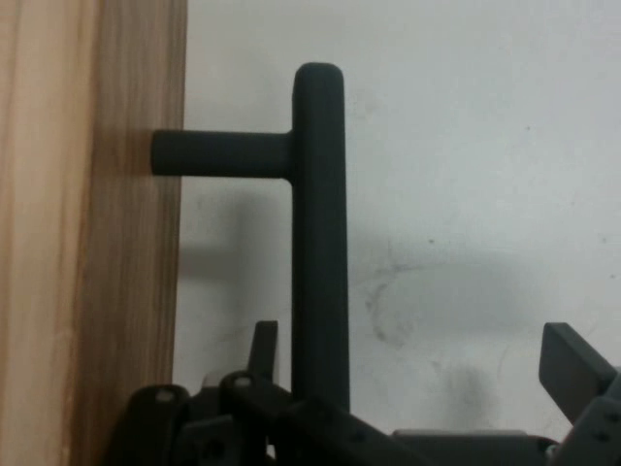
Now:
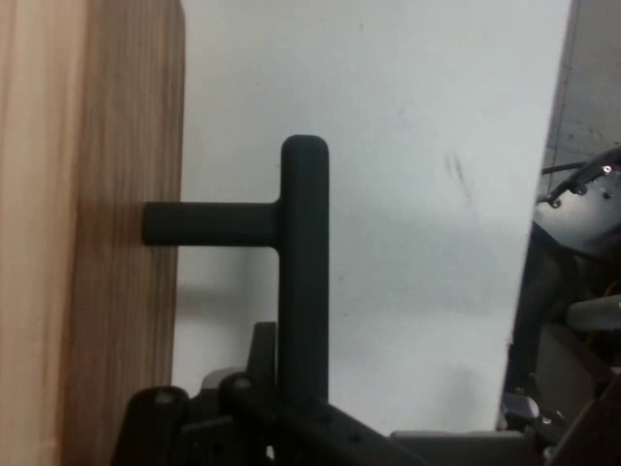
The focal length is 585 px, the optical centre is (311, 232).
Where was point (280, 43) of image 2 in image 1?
[519, 13]
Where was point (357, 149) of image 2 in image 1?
[603, 115]
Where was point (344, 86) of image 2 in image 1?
[585, 55]
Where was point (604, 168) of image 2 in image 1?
out of view
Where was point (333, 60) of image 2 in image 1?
[571, 30]
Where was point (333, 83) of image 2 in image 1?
[573, 52]
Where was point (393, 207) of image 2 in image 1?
out of view
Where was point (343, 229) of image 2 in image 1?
[599, 192]
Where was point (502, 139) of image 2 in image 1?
out of view
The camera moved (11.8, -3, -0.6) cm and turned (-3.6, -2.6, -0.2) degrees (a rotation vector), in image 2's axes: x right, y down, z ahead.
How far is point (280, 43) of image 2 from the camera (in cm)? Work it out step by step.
Same point in image 1: (519, 13)
Lens distortion: small
With the camera's turn undone = (519, 13) rotated by (3.6, 2.6, 0.2) degrees = (556, -34)
Parallax in x = 556 - 280 = 276 px
Pixels from centre = 556 - 311 = 245 px
Depth = (focal length * move right - pixels from centre * move ahead) / parallax = (585 * 11.8 - 245 * (-0.6)) / 276 = (6903 - (-147)) / 276 = 7050 / 276 = 25.5 cm
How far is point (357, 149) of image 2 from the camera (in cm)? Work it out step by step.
Same point in image 1: (603, 115)
Lens distortion: small
With the camera's turn undone = (603, 115) rotated by (3.6, 2.6, 0.2) degrees = (642, 74)
Parallax in x = 642 - 357 = 285 px
Pixels from centre = 642 - 311 = 331 px
Depth = (focal length * move right - pixels from centre * move ahead) / parallax = (585 * 11.8 - 331 * (-0.6)) / 285 = (6903 - (-198.6)) / 285 = 7101.6 / 285 = 24.9 cm
